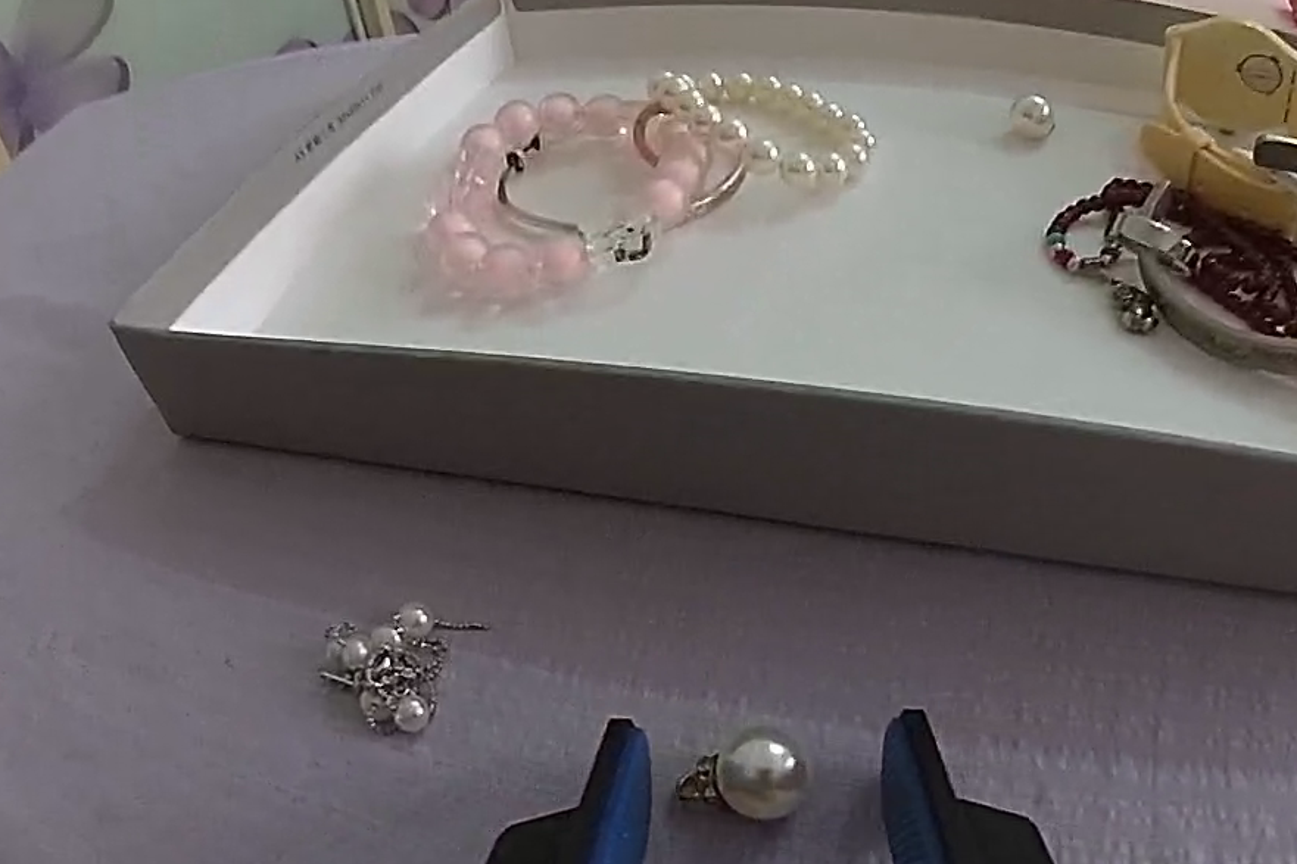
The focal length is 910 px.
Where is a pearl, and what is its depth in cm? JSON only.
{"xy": [757, 777], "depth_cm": 11.8}
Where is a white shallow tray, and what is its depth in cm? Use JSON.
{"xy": [881, 358], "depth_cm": 18.0}
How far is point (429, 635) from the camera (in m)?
0.14
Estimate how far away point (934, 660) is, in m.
0.14
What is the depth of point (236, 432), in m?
0.17
